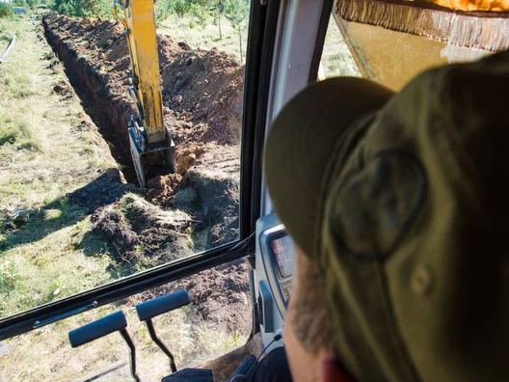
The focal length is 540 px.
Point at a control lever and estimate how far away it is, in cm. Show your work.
Location: (158, 310)
Edges: (163, 295), (171, 371)
Span in the image = √((171 − 163)² + (371 − 295)²) = 76 px
Physical span ≈ 23.0 cm
Distance from the camera = focal length × physical span ÷ span in the image = 540 × 23.0 ÷ 76 = 163.4 cm
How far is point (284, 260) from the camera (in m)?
1.697
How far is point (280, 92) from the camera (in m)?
1.629
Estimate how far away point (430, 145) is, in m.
0.814
